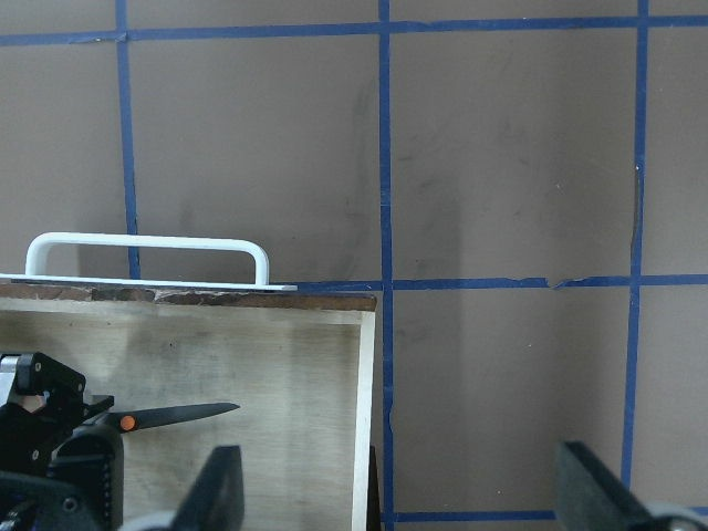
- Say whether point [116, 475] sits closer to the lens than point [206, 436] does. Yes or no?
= Yes
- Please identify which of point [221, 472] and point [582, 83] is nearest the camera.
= point [221, 472]
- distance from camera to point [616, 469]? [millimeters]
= 510
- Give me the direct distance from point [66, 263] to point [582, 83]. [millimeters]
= 517
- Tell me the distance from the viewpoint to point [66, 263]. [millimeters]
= 495
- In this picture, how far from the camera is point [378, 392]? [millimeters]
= 503
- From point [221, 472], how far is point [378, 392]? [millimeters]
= 387
